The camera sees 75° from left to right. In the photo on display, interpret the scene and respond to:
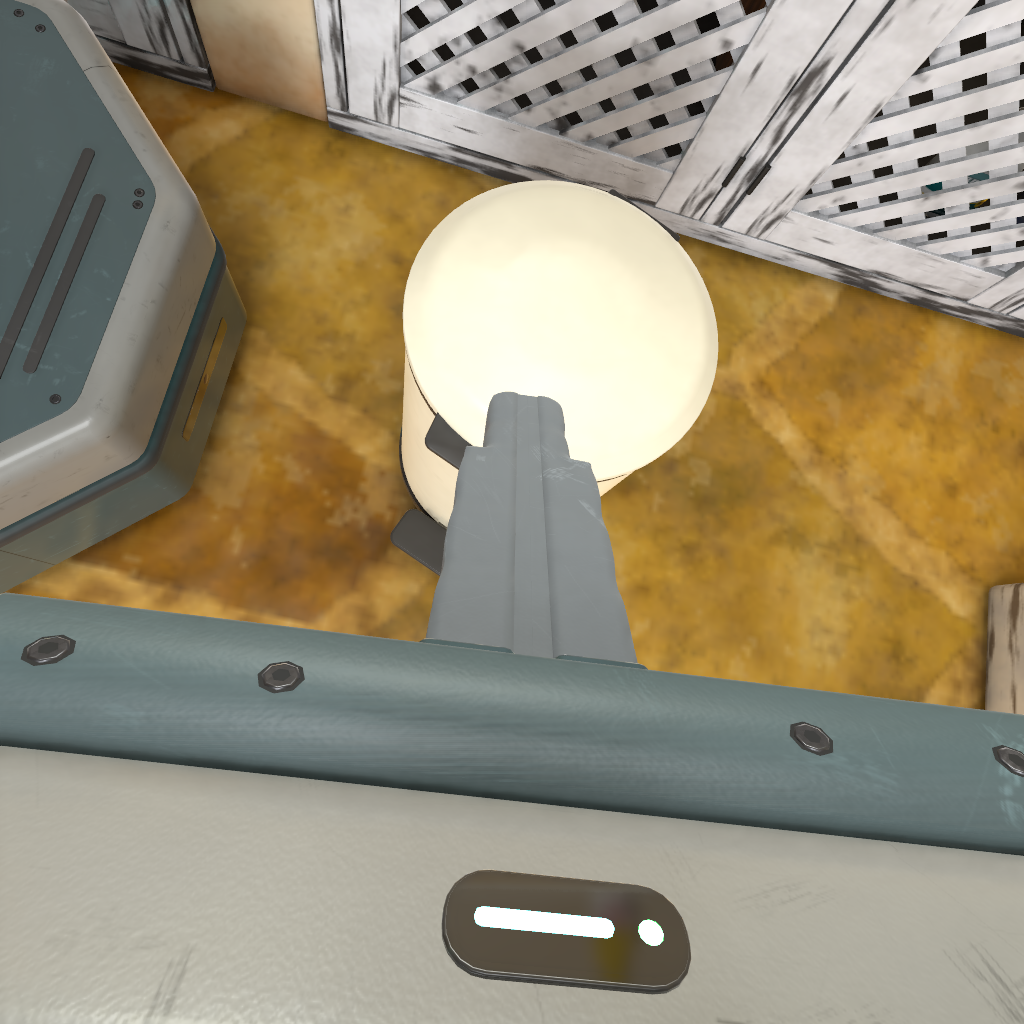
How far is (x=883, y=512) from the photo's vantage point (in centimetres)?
94.2

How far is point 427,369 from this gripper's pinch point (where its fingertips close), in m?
0.29

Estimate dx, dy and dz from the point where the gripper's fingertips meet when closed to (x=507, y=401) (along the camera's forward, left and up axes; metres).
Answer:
(-0.016, 0.004, 0.007)

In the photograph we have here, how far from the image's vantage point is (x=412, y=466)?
2.360ft

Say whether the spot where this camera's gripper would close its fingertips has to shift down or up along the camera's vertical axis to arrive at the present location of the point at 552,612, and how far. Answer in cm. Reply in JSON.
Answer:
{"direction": "down", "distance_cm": 4.1}

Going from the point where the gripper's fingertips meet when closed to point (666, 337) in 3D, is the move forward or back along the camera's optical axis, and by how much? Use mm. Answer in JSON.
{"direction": "forward", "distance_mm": 295}

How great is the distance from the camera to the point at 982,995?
5.2cm

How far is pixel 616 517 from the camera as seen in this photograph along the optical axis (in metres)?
0.87

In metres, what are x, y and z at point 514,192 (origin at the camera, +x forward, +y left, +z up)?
(0.516, -0.002, 0.246)

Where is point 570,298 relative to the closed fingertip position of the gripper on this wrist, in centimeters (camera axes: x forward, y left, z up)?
(27.9, -3.9, 13.0)

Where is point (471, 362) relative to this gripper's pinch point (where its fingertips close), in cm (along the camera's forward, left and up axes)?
(26.9, 3.2, 8.1)

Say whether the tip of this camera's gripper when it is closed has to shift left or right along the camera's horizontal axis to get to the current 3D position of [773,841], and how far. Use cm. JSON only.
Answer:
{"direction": "right", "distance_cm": 2.1}

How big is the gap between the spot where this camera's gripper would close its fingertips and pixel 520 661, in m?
0.14

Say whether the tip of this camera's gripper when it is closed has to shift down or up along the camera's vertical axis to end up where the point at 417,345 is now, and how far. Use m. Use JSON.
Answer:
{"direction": "up", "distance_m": 0.096}

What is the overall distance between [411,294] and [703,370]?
22.8 centimetres

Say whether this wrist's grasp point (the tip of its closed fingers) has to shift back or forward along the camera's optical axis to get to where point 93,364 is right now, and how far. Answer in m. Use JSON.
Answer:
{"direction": "forward", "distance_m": 0.339}

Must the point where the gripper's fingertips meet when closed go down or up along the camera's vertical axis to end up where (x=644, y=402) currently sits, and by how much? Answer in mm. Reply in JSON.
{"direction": "up", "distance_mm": 55}

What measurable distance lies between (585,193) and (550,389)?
17.2 centimetres

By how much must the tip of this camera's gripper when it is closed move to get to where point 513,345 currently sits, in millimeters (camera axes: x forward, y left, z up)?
(268, 2, 93)

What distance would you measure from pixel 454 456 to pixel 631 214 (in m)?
0.24
